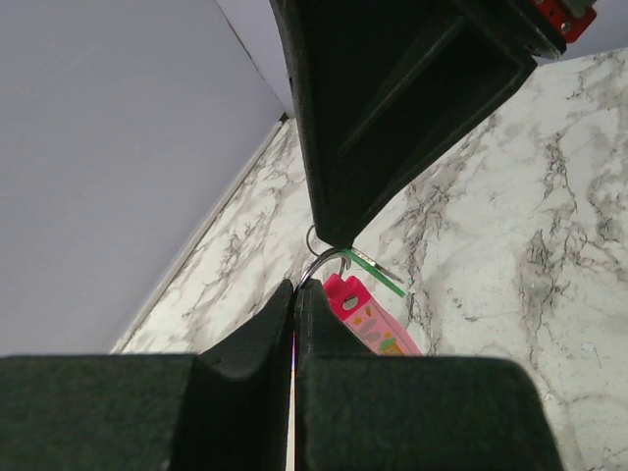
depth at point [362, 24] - 10 cm
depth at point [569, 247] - 33 cm
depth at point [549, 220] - 36 cm
